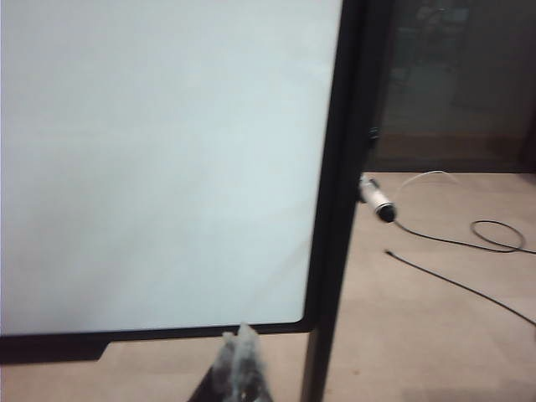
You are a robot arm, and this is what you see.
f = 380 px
**Would the tool's pointing direction hit within 5 cm of the pen at pixel (377, 201)? Return a boolean.**
False

**How far is it, along the gripper's heading, from the fingertips to the pen at pixel (377, 201)? Tell me briefly.**
21.2 cm.

